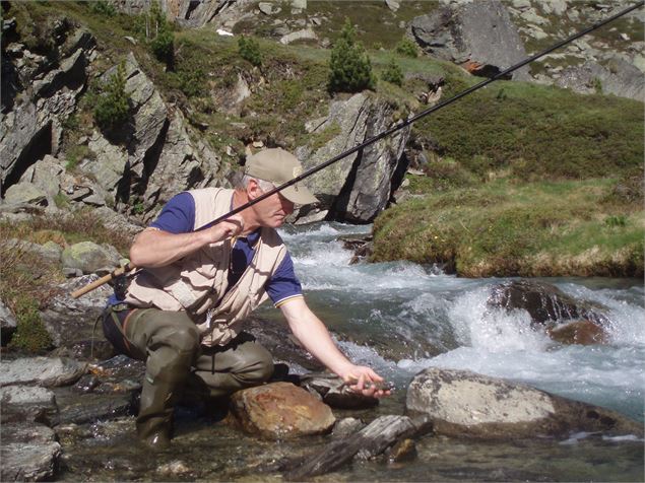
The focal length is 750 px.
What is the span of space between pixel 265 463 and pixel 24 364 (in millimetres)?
3282

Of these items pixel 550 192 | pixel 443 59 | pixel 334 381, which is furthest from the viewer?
pixel 443 59

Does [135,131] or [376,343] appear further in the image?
[135,131]

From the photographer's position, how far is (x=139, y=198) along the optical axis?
87.9 ft

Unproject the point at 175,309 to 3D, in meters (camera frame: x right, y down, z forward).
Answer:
(-1.08, 0.50, 5.52)

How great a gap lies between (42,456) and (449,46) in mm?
52647

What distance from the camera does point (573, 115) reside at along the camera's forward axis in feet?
139

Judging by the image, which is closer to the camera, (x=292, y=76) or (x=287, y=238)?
(x=287, y=238)

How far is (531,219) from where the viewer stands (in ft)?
60.9

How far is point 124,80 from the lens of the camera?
26562 millimetres

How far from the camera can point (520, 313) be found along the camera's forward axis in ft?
38.4

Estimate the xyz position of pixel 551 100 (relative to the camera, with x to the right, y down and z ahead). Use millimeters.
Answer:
(13413, -8257, 44250)

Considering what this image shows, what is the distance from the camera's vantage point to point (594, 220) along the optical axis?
18.5m

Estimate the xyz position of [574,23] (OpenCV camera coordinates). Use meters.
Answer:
(25.77, -22.29, 77.12)

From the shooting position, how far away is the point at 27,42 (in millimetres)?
22875

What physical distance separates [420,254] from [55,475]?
49.5ft

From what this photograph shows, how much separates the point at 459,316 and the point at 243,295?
23.0ft

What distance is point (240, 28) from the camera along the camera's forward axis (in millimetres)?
59750

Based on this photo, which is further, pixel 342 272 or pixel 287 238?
pixel 287 238

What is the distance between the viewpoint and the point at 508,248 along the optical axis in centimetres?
1761

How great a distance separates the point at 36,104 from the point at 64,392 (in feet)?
60.4

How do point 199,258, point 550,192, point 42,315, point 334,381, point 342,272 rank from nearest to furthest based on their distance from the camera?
point 199,258
point 334,381
point 42,315
point 342,272
point 550,192

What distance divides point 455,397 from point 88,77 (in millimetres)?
22977
